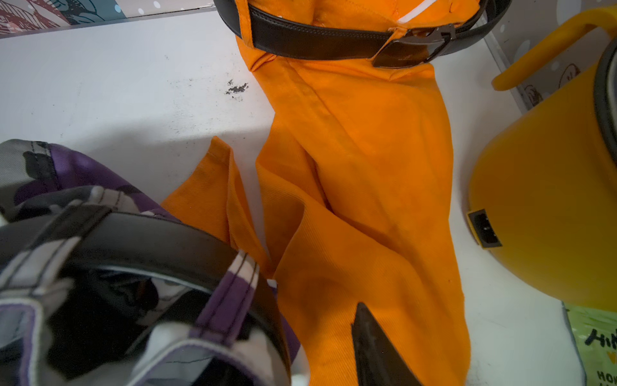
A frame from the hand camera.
Input: Suppose the right side of the image were blacked out. Would the buckle be hidden?
Output: yes
Input: Suppose the arm on whichever side of the frame is closer handles the buckle. Is that the right-side arm?
Output: yes
